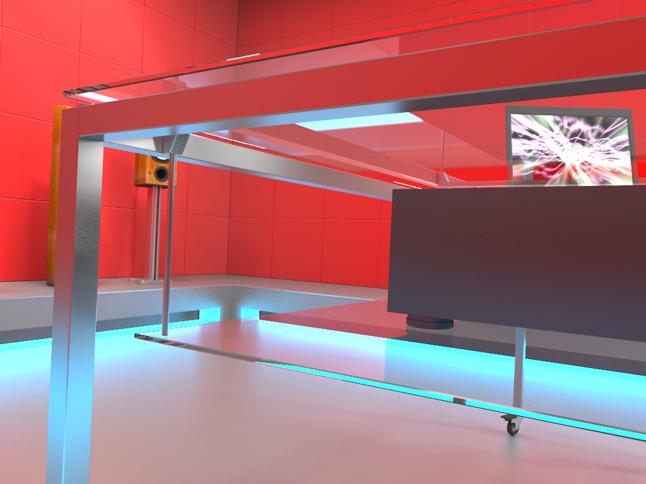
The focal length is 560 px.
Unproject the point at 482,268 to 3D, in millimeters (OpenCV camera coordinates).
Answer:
(166, 28, 583)

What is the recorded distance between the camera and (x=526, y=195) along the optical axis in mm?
560

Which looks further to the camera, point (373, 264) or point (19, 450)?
point (373, 264)

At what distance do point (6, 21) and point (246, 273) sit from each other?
8.19 ft

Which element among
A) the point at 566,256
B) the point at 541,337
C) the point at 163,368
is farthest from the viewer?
the point at 163,368

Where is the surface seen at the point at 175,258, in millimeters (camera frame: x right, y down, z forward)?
(-1169, 128, 4441)

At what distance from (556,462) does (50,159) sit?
3.31m

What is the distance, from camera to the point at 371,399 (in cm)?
206

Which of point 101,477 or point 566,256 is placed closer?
point 566,256

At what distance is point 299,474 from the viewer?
53.9 inches

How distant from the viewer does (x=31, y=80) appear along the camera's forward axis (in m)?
3.43

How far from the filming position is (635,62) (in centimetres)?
24

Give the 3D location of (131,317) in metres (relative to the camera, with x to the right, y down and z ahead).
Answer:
(-1.16, 0.46, 3.40)

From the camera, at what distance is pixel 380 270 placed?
13.5 ft

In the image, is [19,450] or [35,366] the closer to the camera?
[19,450]

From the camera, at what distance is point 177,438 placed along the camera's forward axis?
1.58m

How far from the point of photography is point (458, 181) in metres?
0.95

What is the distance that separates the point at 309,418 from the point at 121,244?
105 inches

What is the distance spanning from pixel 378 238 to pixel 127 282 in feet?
5.82

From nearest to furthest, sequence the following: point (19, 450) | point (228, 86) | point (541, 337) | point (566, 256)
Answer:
point (228, 86)
point (566, 256)
point (541, 337)
point (19, 450)

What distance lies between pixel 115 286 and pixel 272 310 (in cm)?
98

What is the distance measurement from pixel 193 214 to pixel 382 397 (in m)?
2.92

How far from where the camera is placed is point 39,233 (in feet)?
11.5
